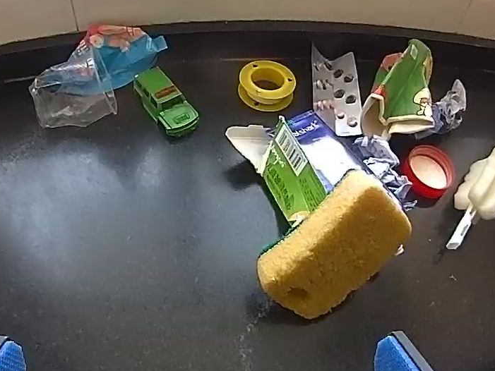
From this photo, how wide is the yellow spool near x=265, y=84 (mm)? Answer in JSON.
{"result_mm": 57}
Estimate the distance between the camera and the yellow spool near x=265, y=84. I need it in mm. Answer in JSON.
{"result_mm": 425}
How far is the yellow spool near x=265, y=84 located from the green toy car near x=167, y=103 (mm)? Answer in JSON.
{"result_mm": 110}
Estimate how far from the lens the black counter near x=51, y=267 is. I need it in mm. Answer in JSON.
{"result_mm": 334}
